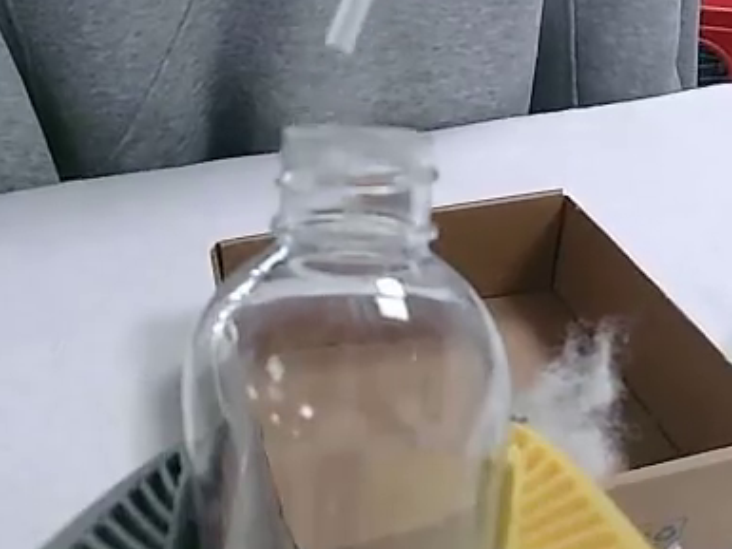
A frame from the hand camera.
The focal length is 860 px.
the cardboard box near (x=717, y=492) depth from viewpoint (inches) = 11
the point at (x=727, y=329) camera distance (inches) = 15
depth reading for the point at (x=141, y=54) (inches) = 19
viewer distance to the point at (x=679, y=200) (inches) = 18
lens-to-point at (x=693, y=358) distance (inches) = 13
